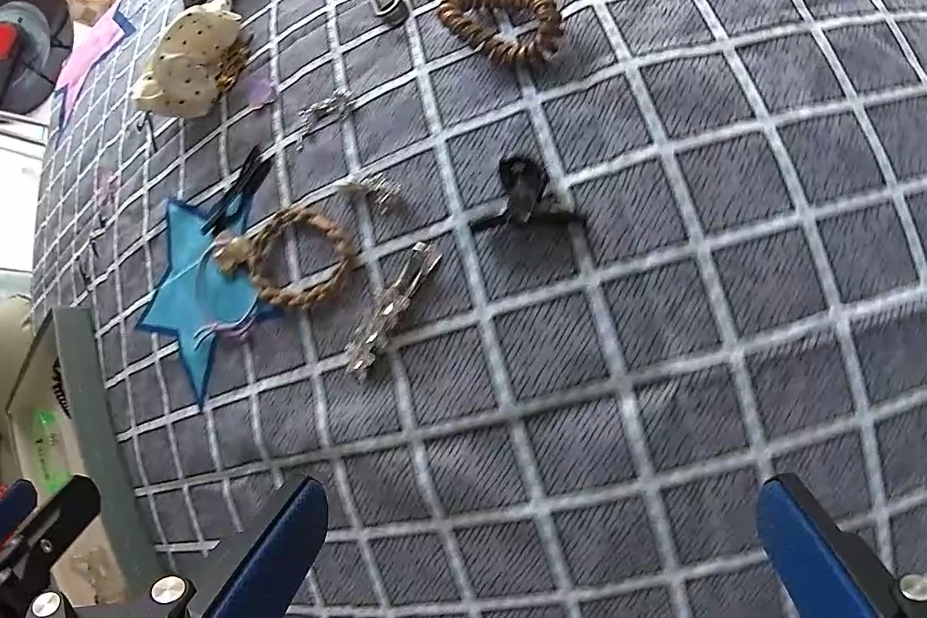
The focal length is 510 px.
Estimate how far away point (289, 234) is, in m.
0.223
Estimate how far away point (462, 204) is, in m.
0.200
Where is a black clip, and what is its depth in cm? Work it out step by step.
Location: (523, 178)
Edge pixels: (521, 155), (527, 225)
Size in the image = sqrt((527 - 521)**2 + (225 - 155)**2) = 70 px
Real size ~ 2.5 cm
Distance from the camera = focal length * real size / size in the image = 510 * 2.5 / 70 = 18.2 cm
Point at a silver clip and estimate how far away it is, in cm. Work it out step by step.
Location: (371, 335)
Edge pixels: (350, 372), (431, 243)
Size in the image = sqrt((431 - 350)**2 + (372 - 243)**2) = 152 px
Real size ~ 6.4 cm
Distance from the camera = focal length * real size / size in the image = 510 * 6.4 / 152 = 21.5 cm
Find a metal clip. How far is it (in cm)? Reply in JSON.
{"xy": [389, 5], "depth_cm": 21.1}
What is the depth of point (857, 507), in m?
0.159
